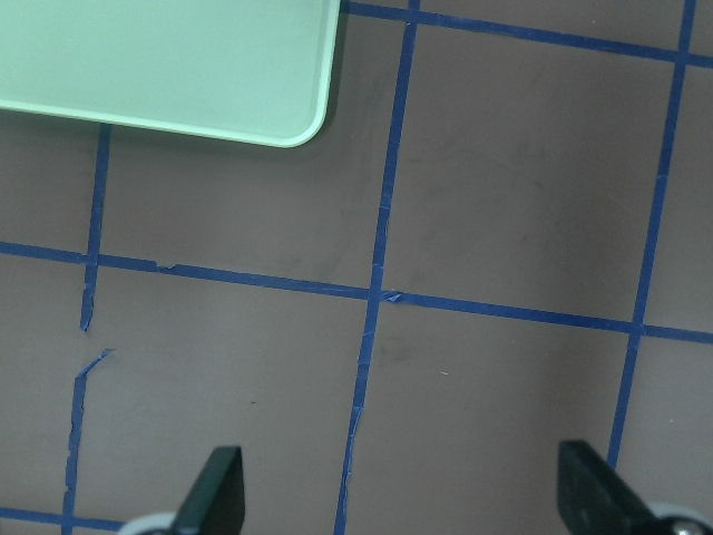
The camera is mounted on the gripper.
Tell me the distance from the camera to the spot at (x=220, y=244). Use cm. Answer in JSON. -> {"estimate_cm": 45}
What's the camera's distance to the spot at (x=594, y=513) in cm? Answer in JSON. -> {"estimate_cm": 12}
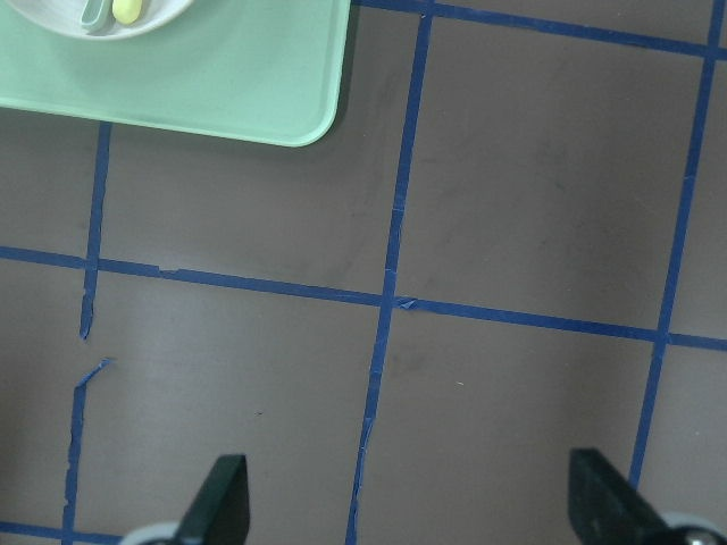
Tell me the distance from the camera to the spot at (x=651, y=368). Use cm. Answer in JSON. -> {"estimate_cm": 46}
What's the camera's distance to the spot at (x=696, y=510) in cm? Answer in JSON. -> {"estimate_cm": 48}
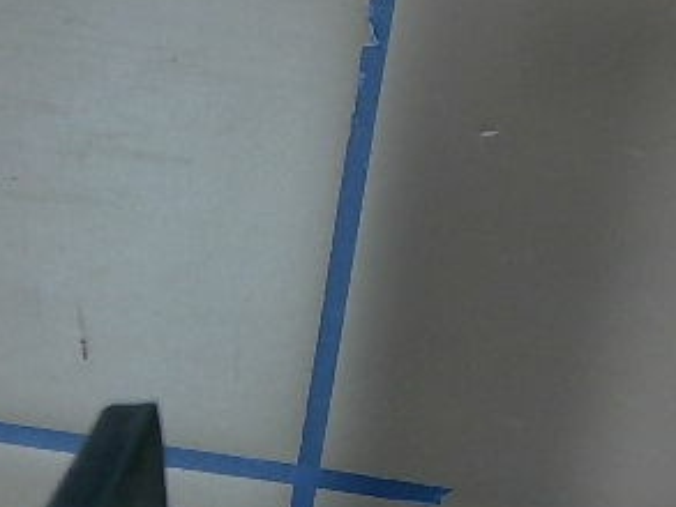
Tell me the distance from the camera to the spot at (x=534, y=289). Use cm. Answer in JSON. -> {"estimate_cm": 45}
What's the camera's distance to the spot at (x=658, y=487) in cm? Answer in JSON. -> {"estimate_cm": 47}
